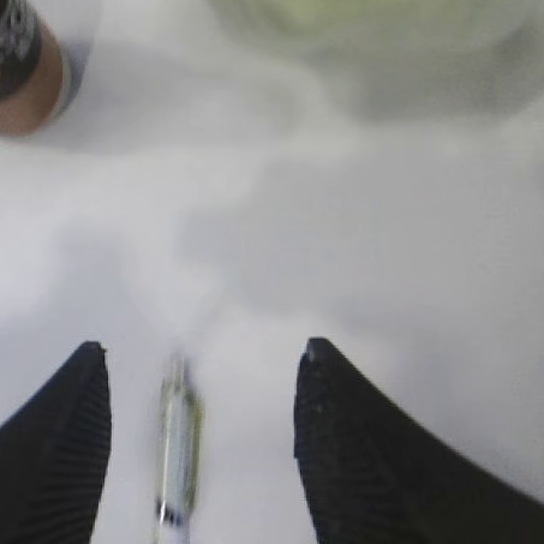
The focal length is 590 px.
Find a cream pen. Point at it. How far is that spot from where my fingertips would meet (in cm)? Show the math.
Where the fingertips would meet: at (199, 356), depth: about 12.1 cm
Cream pen: at (177, 448), depth: about 22.4 cm
Forward = object depth - fingertip depth = 22.4 - 12.1 = 10.3 cm
Right of the fingertips: about -0.9 cm
Down from the fingertips: about 5.6 cm
Straight-line distance = sqrt(forward^2 + right^2 + down^2) = sqrt(10.3^2 + (-0.9)^2 + 5.6^2) = 11.8 cm
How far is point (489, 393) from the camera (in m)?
0.22
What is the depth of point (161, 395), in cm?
23.3
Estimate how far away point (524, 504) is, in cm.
6.6
